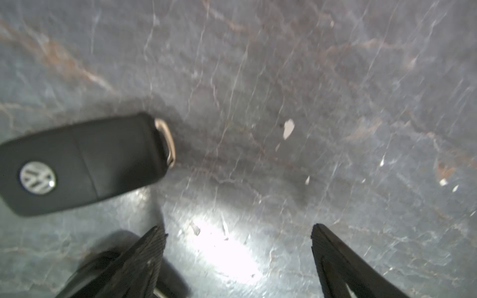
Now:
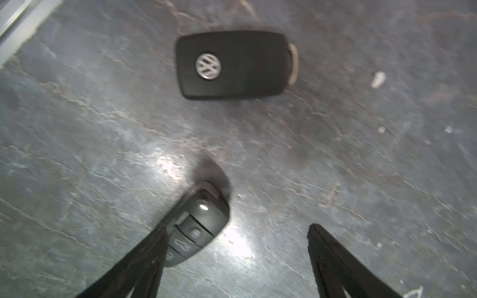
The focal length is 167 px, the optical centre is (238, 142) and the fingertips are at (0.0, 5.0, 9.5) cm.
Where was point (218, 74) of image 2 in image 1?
[54, 185]
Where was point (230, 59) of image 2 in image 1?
[66, 164]
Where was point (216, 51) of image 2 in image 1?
[43, 158]
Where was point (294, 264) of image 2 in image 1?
out of view
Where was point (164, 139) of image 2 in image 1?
[34, 255]
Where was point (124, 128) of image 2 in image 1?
out of view
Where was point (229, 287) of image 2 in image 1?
out of view
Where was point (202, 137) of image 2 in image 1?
[85, 240]
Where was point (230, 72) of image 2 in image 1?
[71, 179]
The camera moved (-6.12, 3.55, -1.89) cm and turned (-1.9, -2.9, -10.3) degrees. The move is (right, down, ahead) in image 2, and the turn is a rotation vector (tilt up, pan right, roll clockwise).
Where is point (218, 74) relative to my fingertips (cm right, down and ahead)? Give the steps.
In image 1: (54, 185)
Lens distortion: small
With the camera's turn undone = (54, 185) rotated by (1.9, 2.9, 10.3) degrees = (69, 146)
Shift in x = 69 - 218 = -149 px
Pixels from centre = 69 - 238 = -169 px
Depth = (focal length * move right - pixels from centre * move ahead) / shift = (167 * (-6.12) - (-169) * (-1.89)) / (-149) = (-1022.04 - 319.41) / (-149) = -1341.45 / (-149) = 9.0 cm
Right of the camera ~ -1.1 cm
Down from the camera ~ -3.4 cm
Offset = (right, down, depth) - fingertips = (-1.1, -3.4, 9.0) - (0.0, 5.0, 9.5) = (-1.1, -8.4, -0.5) cm
Between the fingers? no
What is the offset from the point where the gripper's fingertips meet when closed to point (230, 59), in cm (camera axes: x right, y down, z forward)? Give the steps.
In image 1: (66, 164)
Lens distortion: small
With the camera's turn undone = (66, 164) rotated by (1.9, 2.9, 10.3) degrees = (82, 129)
Shift in x = 82 - 230 = -148 px
Pixels from centre = 82 - 238 = -156 px
Depth = (focal length * move right - pixels from centre * move ahead) / shift = (167 * (-6.12) - (-156) * (-1.89)) / (-148) = (-1022.04 - 294.84) / (-148) = -1316.88 / (-148) = 8.9 cm
Right of the camera ~ -0.4 cm
Down from the camera ~ -4.1 cm
Offset = (right, down, depth) - fingertips = (-0.4, -4.1, 8.9) - (0.0, 5.0, 9.5) = (-0.4, -9.1, -0.6) cm
Between the fingers? no
